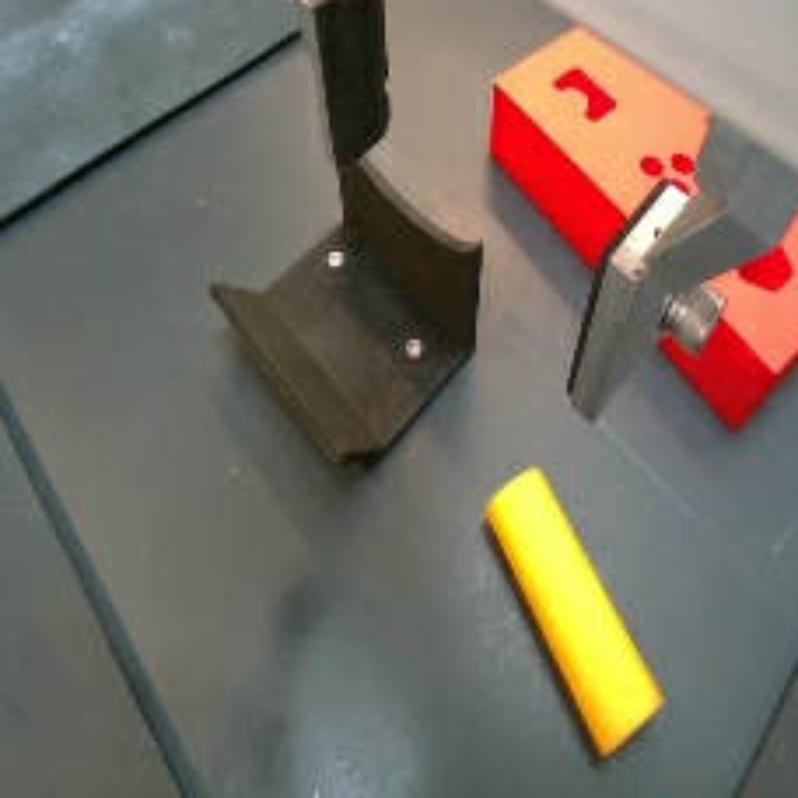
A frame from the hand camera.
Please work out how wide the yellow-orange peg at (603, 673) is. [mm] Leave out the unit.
33
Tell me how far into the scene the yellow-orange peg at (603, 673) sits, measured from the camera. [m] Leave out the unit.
0.242
